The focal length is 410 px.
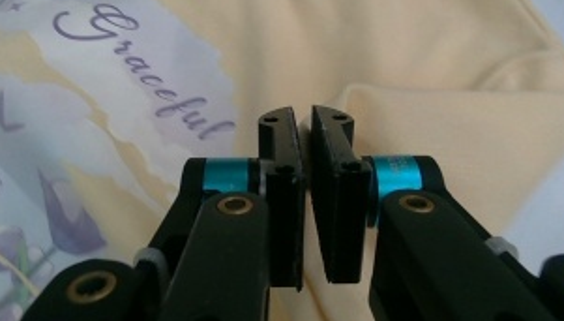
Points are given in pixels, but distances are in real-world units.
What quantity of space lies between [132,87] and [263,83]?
2.17 inches

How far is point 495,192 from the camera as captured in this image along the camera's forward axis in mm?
160

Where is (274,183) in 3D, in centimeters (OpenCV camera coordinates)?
(-0.2, 0.5, 8.4)

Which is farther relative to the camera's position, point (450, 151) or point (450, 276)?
point (450, 151)

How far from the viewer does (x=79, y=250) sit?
14.9 centimetres

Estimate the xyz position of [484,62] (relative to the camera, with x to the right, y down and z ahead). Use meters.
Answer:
(0.089, -0.043, 0.181)

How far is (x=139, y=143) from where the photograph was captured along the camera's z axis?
0.530 ft

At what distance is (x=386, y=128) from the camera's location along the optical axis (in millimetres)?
162

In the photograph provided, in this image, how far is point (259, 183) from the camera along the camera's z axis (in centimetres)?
8.9

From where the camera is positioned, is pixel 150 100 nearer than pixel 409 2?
Yes

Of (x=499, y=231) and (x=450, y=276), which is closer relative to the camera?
(x=450, y=276)

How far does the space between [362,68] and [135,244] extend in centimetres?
11.2

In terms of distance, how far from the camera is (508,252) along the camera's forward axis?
71mm

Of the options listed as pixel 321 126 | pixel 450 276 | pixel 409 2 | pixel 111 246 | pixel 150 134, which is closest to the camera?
pixel 450 276

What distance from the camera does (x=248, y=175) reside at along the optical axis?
90 mm

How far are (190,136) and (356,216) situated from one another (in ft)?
0.33

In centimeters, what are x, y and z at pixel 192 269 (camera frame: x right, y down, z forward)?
(-1.3, 1.6, 6.0)

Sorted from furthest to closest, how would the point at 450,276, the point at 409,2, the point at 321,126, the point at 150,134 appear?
the point at 409,2 > the point at 150,134 > the point at 321,126 > the point at 450,276

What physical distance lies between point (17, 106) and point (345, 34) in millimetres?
132

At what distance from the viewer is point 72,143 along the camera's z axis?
0.14m

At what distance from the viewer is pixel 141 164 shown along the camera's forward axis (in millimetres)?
156

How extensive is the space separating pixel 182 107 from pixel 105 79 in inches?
1.31

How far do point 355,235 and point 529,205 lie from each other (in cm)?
11.3
